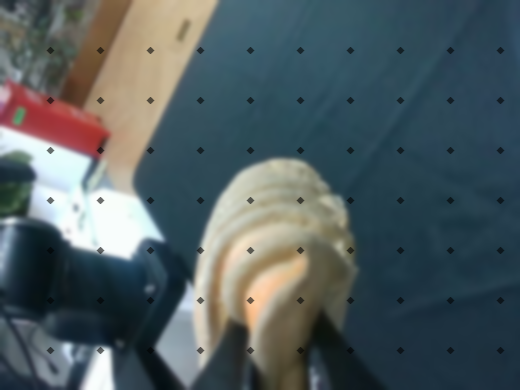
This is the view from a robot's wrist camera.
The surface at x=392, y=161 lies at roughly 38.9 cm from the camera.
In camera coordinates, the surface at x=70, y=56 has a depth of 488.7 cm.
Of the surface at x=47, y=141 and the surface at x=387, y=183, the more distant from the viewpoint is the surface at x=47, y=141.
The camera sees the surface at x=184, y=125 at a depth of 66.7 cm.
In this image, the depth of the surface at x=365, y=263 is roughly 37.7 cm.
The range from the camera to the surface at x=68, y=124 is 371.5 cm.
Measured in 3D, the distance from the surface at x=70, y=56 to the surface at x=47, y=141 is 156.5 cm.
